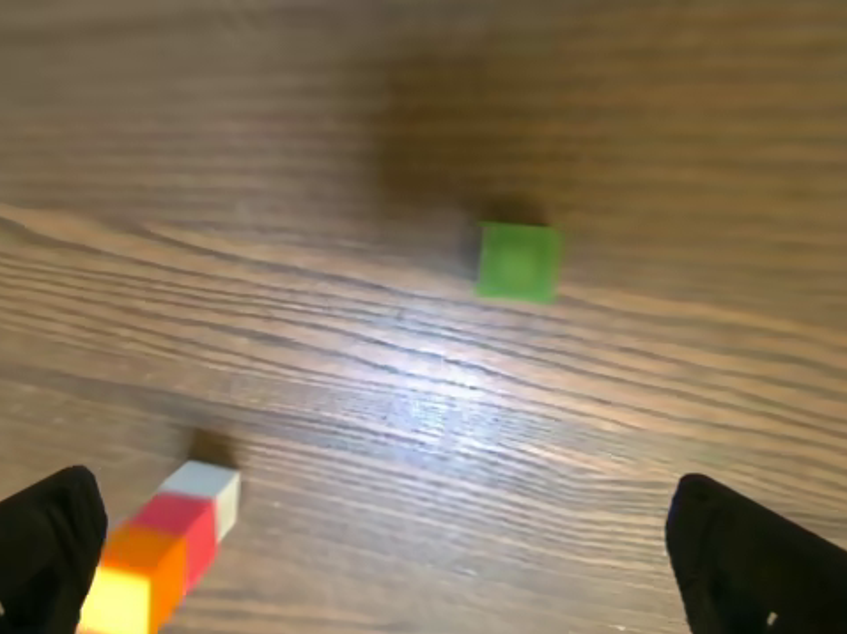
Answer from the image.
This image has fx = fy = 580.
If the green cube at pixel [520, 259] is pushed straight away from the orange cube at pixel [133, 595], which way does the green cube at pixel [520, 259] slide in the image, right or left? right
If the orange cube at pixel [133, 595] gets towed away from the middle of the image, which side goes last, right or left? right
